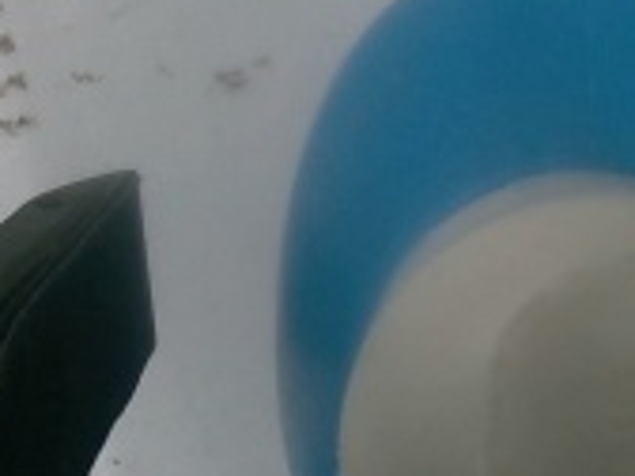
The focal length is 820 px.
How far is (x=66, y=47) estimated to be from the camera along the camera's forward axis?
0.24 m

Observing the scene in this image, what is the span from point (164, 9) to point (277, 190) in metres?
0.06

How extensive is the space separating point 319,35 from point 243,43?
22mm

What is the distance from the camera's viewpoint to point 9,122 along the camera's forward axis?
0.826 feet

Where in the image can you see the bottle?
(557,141)

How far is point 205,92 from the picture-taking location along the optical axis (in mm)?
240

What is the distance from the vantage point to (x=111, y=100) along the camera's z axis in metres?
0.24

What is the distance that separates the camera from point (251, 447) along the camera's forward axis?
0.860 feet

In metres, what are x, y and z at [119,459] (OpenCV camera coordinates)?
(-0.061, 0.068, 0.269)

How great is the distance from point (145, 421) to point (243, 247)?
0.210ft

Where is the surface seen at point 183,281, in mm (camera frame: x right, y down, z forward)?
(-40, 12, 254)

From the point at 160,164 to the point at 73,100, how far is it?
1.26 inches

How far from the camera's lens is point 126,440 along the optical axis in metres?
0.27

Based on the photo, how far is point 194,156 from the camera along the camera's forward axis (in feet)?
0.80

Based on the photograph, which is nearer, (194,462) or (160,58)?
(160,58)

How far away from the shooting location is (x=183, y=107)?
0.795 ft
